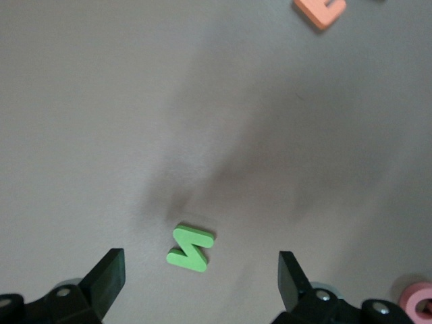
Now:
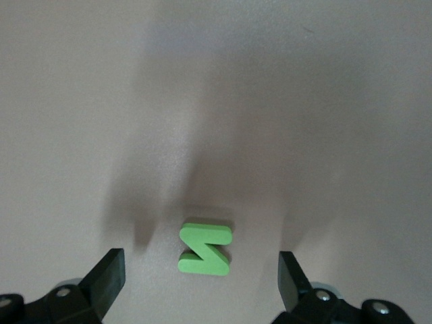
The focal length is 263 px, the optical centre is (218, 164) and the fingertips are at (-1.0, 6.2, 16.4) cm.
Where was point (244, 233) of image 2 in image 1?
[224, 241]
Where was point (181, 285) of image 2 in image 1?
[166, 274]
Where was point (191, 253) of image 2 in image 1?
[178, 250]
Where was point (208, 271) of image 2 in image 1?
[189, 266]
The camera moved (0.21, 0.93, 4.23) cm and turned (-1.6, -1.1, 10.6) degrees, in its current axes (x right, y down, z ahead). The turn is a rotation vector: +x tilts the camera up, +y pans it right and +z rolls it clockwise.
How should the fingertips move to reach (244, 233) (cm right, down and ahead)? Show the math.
In image 1: (224, 241)
Lens distortion: small
With the camera's turn undone = (224, 241) rotated by (1.6, 1.1, -10.6) degrees = (242, 230)
Disparity in y = 230 - 233 = -3 px, too small to triangulate
Depth ≈ 16.3 cm
Right of the camera = (x - centre x) * depth / focal length = (244 - 218) * 16.3 / 263 = 1.6 cm
Down from the camera = (y - centre y) * depth / focal length = (233 - 164) * 16.3 / 263 = 4.3 cm
Offset = (right, down, depth) - fingertips = (1.6, 4.3, 16.3) - (-1.0, 6.2, 16.4) = (2.6, -1.9, -0.1) cm
If I closed now, would that point be between the fingertips? no
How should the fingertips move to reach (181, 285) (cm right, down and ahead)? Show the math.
In image 1: (166, 274)
Lens distortion: small
With the camera's turn undone = (166, 274) rotated by (1.6, 1.1, -10.6) degrees = (192, 272)
Disparity in y = 272 - 285 = -13 px
Pixels from centre = 272 - 164 = 108 px
Depth = (focal length * move down - pixels from centre * move ahead) / disparity = (263 * 0.93 - 108 * 4.23) / (-13) = (244.59 - 456.84) / (-13) = -212.25 / (-13) = 16.3 cm
Right of the camera = (x - centre x) * depth / focal length = (181 - 218) * 16.3 / 263 = -2.3 cm
Down from the camera = (y - centre y) * depth / focal length = (285 - 164) * 16.3 / 263 = 7.5 cm
Offset = (right, down, depth) - fingertips = (-2.3, 7.5, 16.3) - (-1.0, 6.2, 16.4) = (-1.3, 1.3, -0.1) cm
If I closed now, would that point be between the fingertips? maybe
